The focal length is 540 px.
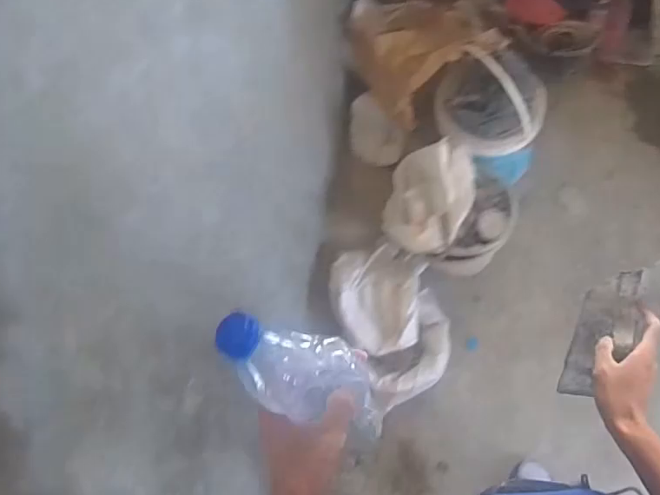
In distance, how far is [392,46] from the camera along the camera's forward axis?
4.708 ft

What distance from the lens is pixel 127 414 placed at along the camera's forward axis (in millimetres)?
773

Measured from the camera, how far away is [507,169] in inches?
57.00

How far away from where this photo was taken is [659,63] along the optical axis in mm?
1567

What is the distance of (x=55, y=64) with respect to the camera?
0.59 m

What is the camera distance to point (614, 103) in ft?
5.31

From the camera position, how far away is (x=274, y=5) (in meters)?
1.11

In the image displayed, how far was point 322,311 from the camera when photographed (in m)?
1.62
